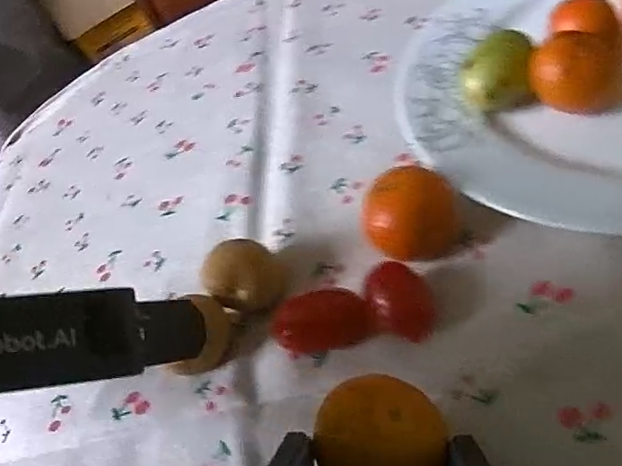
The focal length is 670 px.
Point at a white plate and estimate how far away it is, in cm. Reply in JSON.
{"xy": [587, 173], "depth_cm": 21.2}
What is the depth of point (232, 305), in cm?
22.9
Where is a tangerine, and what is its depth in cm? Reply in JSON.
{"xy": [572, 68], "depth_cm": 21.8}
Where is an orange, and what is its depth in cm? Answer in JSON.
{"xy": [382, 436], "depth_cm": 12.8}
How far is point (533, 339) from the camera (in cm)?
19.0
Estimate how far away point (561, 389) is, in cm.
17.7
